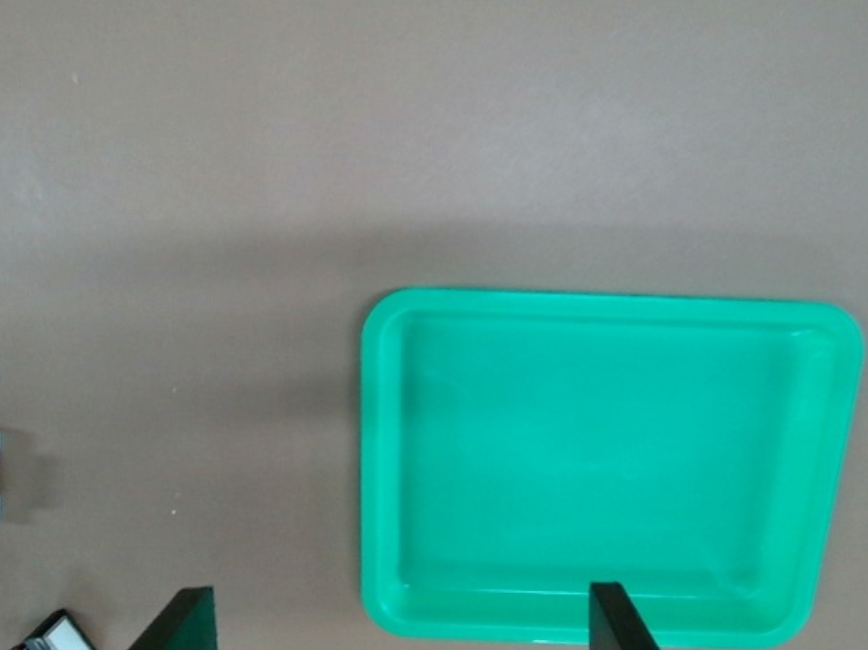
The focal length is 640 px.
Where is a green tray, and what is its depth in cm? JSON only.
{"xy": [562, 442], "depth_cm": 46.1}
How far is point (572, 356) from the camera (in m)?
0.44
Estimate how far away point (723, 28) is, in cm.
39.1
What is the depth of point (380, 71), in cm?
40.1
